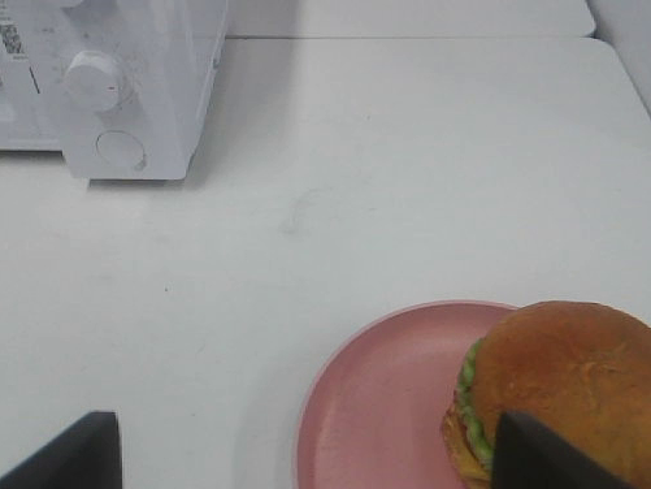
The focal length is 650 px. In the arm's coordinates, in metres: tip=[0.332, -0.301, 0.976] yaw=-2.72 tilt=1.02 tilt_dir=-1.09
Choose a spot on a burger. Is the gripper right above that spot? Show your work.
Burger: at (581, 394)
Where the gripper would land: below the picture
Offset right in the picture ≈ 0.110 m
Offset up in the picture ≈ 0.086 m
Picture right, in the arm's axes = (cos(yaw), sin(yaw)) = (cos(-2.72), sin(-2.72)) = (-0.912, -0.409)
Picture up, in the arm's axes = (-sin(yaw), cos(yaw)) = (0.409, -0.912)
Move = offset right × picture right + offset up × picture up = 0.110 × (-0.912, -0.409) + 0.086 × (0.409, -0.912) = (-0.065, -0.123) m
Goal = tip + move = (0.332, -0.301) + (-0.065, -0.123) = (0.267, -0.424) m
Length of the move = √((-0.065)² + (-0.123)²) = 0.139 m
Lined up (within 0.02 m)? 0.139 ≥ 0.02, so no
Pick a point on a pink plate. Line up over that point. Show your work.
Pink plate: at (381, 470)
Where the gripper would land: below the picture
Offset right in the picture ≈ 0.026 m
Offset up in the picture ≈ 0.091 m
Picture right, in the arm's axes = (cos(yaw), sin(yaw)) = (cos(-2.72), sin(-2.72)) = (-0.912, -0.409)
Picture up, in the arm's axes = (-sin(yaw), cos(yaw)) = (0.409, -0.912)
Move = offset right × picture right + offset up × picture up = 0.026 × (-0.912, -0.409) + 0.091 × (0.409, -0.912) = (0.014, -0.094) m
Goal = tip + move = (0.332, -0.301) + (0.014, -0.094) = (0.346, -0.395) m
Length of the move = √(0.014² + (-0.094)²) = 0.095 m
Already lined up (within 0.02 m)? 0.095 ≥ 0.02, so no
